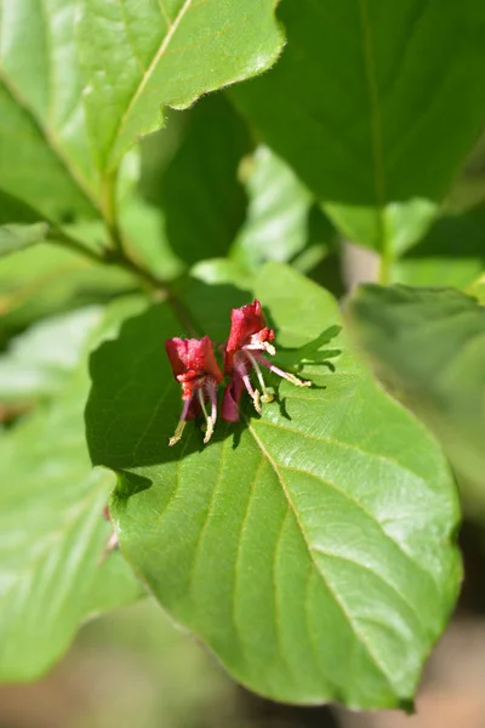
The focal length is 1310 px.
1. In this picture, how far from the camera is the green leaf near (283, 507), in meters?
approx. 0.154 metres
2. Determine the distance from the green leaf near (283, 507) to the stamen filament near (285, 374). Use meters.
approx. 0.019 metres
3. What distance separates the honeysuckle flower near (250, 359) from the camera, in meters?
approx. 0.168 metres
